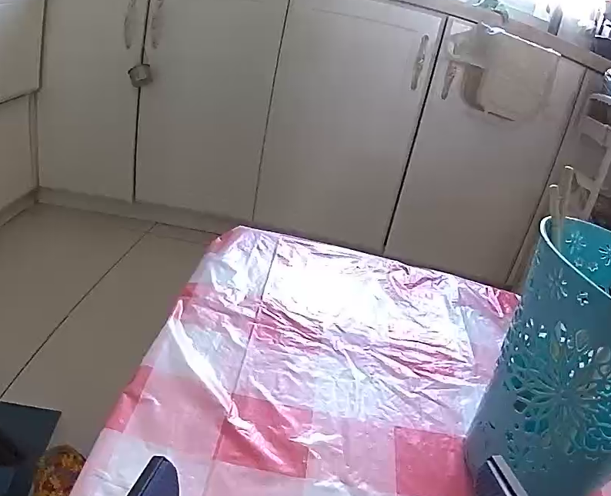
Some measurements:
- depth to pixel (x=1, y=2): 36.0 in.
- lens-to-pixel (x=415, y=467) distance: 10.6 in.
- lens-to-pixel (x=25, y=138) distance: 49.3 in.
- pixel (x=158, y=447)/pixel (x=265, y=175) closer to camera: Pixel (x=158, y=447).
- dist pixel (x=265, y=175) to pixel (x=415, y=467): 42.4 in.
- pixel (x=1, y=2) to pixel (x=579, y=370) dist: 53.7 in.
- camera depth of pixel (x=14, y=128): 46.6 in.
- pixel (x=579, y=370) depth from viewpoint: 7.6 in.
